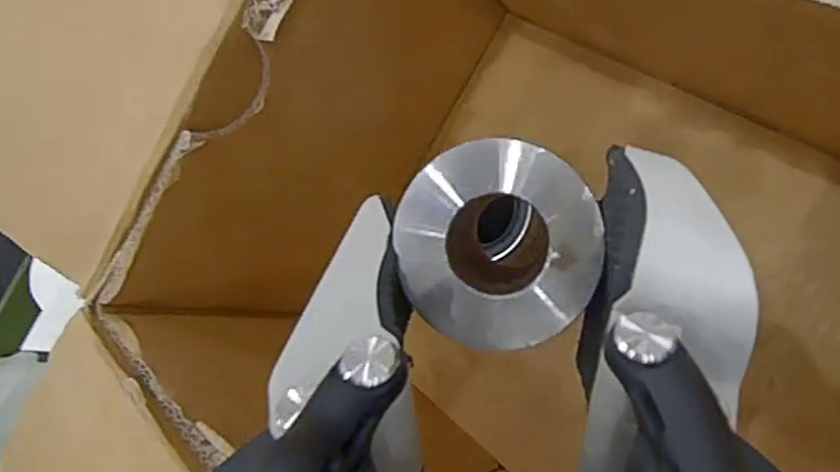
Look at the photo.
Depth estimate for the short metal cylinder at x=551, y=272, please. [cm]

The depth is 10.1 cm.

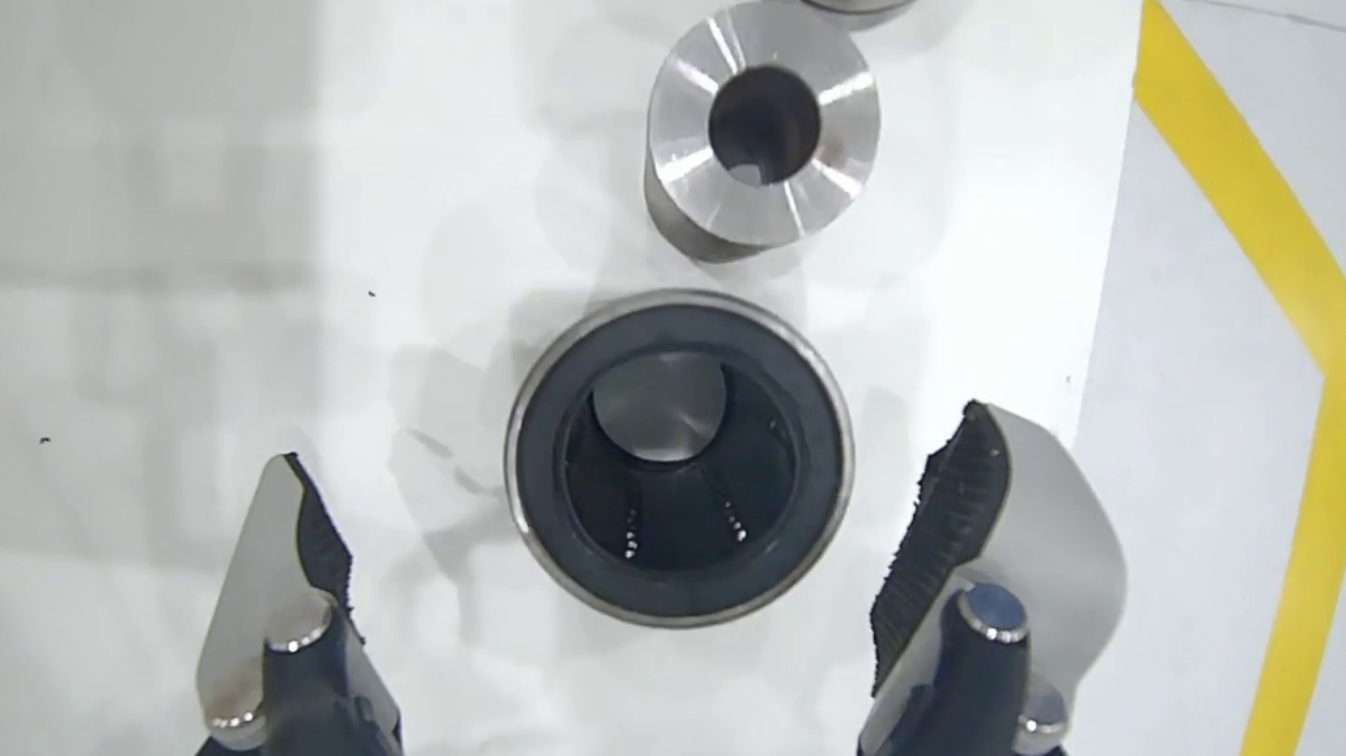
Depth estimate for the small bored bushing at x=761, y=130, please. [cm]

The depth is 10.9 cm.

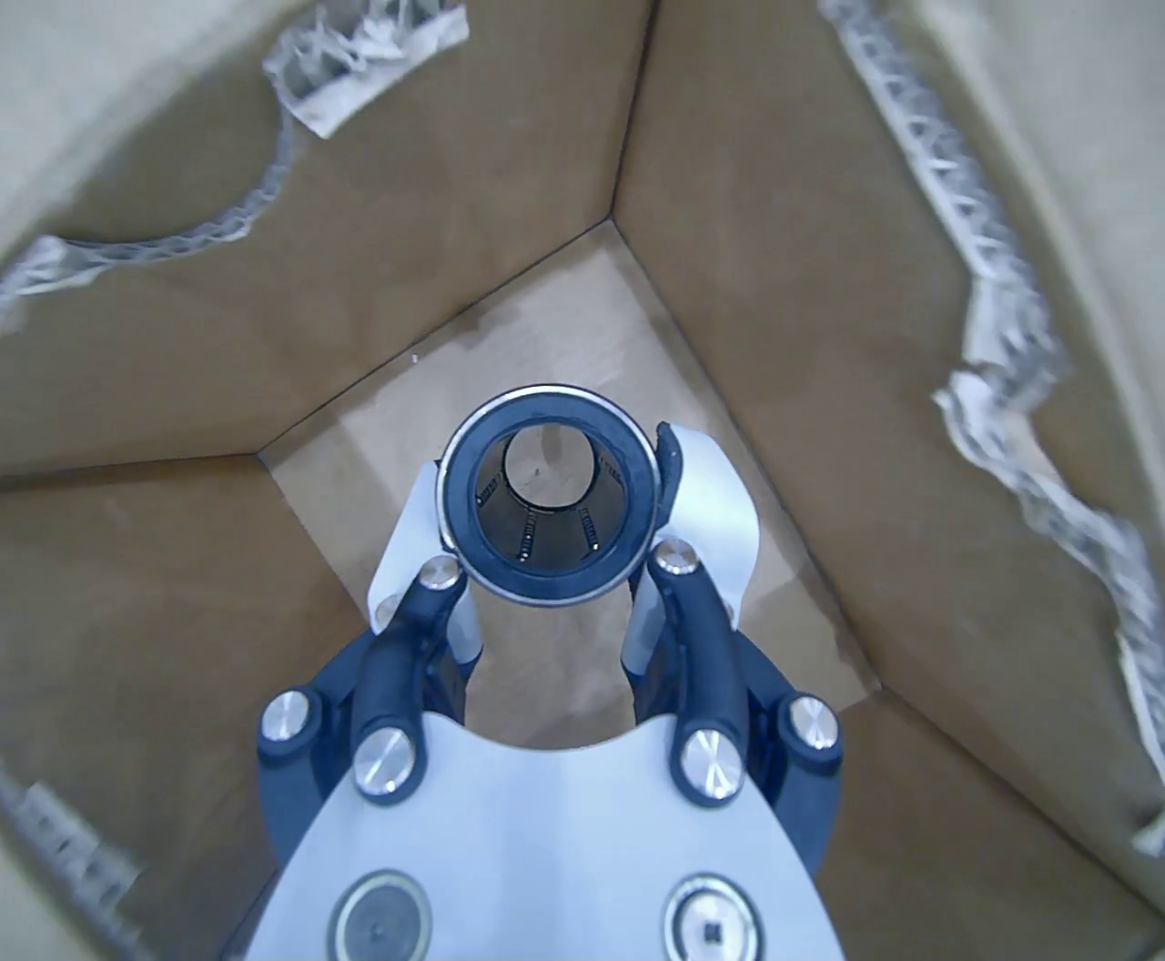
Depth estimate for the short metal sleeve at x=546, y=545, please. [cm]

The depth is 11.0 cm.

